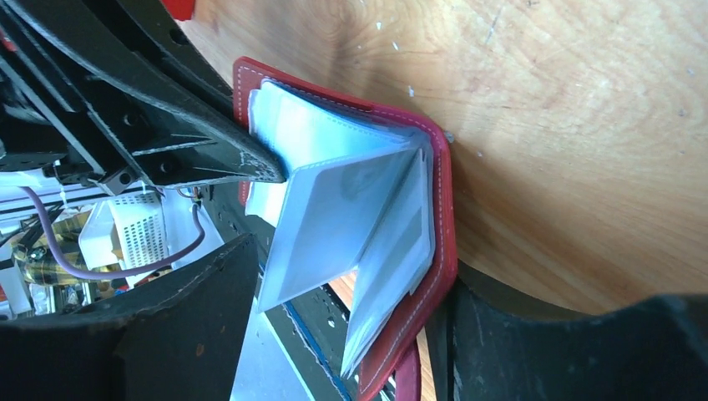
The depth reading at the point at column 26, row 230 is 69 cm.
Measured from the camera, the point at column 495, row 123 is 12 cm away.
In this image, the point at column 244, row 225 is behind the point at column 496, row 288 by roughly 28 cm.
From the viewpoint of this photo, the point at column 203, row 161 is 19 cm away.
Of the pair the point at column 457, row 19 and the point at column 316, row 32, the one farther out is the point at column 316, row 32.
